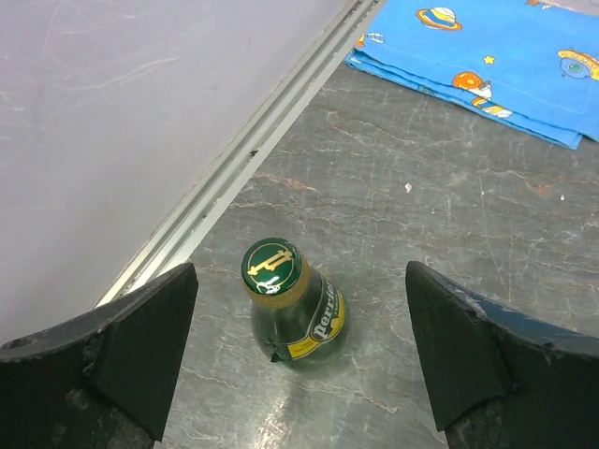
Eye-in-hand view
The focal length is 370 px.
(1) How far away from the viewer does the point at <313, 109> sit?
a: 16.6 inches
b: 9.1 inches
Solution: a
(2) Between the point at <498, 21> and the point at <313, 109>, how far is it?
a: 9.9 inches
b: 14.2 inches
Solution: a
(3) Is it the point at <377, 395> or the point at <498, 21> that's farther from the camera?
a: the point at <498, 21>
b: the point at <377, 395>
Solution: a
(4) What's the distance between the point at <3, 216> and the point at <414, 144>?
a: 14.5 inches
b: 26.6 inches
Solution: a
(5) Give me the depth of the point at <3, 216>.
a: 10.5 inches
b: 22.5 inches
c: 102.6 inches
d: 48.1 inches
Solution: a
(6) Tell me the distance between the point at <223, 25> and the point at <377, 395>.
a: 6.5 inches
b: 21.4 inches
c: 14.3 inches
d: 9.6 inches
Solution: c
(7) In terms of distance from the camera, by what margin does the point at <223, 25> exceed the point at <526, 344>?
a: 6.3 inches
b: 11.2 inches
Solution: b
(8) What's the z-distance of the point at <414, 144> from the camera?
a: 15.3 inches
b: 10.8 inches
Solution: a
